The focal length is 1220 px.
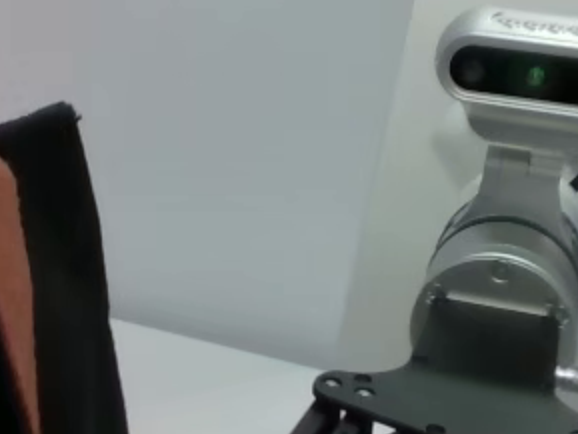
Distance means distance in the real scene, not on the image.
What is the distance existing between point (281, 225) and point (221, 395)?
14.7 cm

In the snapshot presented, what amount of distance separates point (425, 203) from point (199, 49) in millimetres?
933

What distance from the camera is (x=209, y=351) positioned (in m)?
0.82

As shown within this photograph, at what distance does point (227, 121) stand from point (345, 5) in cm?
11.1

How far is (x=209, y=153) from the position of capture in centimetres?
83.4

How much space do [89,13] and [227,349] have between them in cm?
24.9

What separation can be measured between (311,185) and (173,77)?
120mm

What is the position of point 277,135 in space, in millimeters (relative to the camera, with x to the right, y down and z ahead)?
(-8, -56, 830)

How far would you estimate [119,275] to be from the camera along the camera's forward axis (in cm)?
84.8

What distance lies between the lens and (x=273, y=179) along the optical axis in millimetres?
834

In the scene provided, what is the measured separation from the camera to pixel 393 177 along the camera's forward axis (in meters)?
1.72

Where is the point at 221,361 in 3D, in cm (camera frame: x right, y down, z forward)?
(-4.5, 9.6, 80.8)

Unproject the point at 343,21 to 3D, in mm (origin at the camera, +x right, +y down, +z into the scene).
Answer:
(36, -132, 817)

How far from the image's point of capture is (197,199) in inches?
33.01

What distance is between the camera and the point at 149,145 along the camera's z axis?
2.744ft

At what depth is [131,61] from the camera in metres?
0.83

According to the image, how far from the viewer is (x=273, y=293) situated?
84.5 centimetres

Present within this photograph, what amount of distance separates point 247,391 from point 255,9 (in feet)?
0.84
